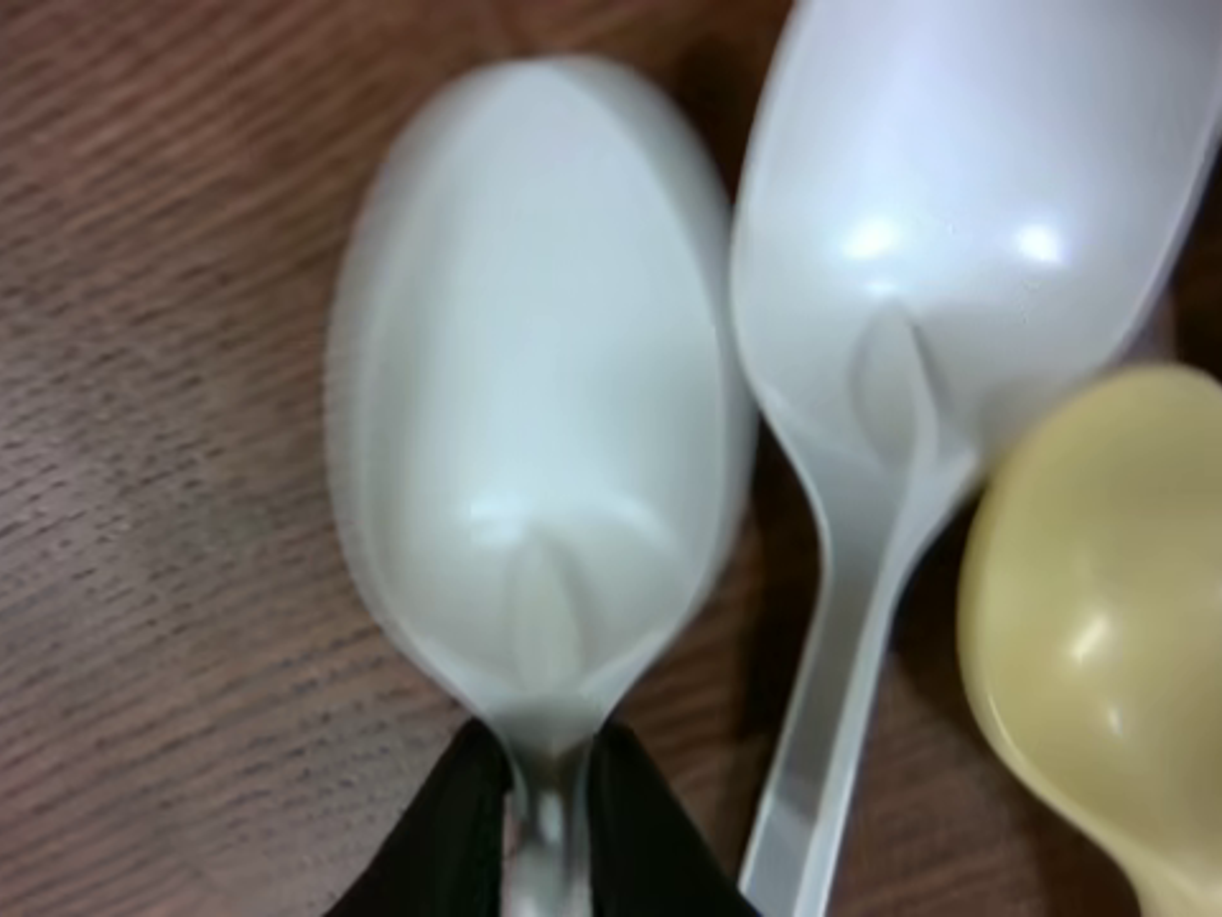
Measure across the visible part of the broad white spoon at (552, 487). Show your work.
True size ~ 4.3 cm
Opposite edges: (332, 487), (744, 487)
Size in the image = 744 - 332 = 412 px
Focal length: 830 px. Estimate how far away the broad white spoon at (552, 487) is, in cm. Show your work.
Depth = focal length * true size / size in the image = 830 * 4.3 / 412 = 8.7 cm
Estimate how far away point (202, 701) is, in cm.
9.6
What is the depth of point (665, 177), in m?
0.073
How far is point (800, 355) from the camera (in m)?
0.074
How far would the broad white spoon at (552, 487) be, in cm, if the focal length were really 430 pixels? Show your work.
Depth = focal length * true size / size in the image = 430 * 4.3 / 412 = 4.5 cm
